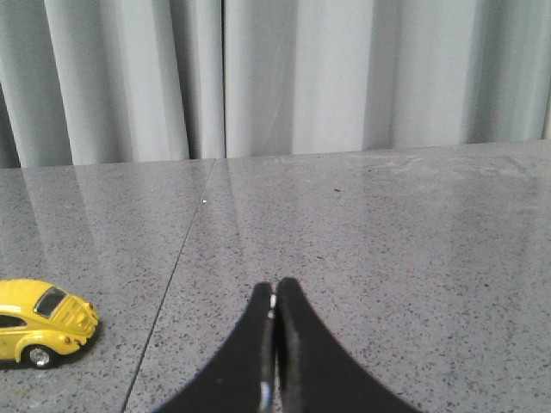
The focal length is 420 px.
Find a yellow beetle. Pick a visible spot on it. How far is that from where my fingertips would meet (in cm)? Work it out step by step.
Where the fingertips would meet: pixel (283, 312), depth ≈ 11.7 cm
Yellow beetle: pixel (46, 323), depth ≈ 24.8 cm
Ahead = object depth - fingertip depth = 24.8 - 11.7 = 13.1 cm
Right of the fingertips ≈ -13.4 cm
Down from the fingertips ≈ 4.1 cm
Distance = √(ahead² + right² + down²) = √(13.1² + (-13.4)² + 4.1²) = 19.2 cm
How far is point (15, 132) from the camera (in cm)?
67.7
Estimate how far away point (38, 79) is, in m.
0.675
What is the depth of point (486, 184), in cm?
51.8
